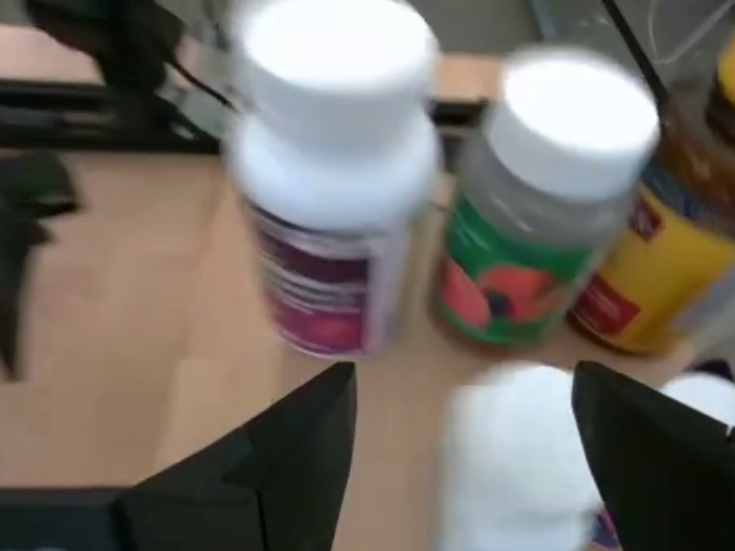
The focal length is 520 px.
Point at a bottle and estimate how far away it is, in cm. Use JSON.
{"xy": [557, 153], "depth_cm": 14.6}
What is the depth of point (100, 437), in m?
0.33
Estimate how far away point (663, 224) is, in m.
0.18
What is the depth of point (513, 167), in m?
0.16
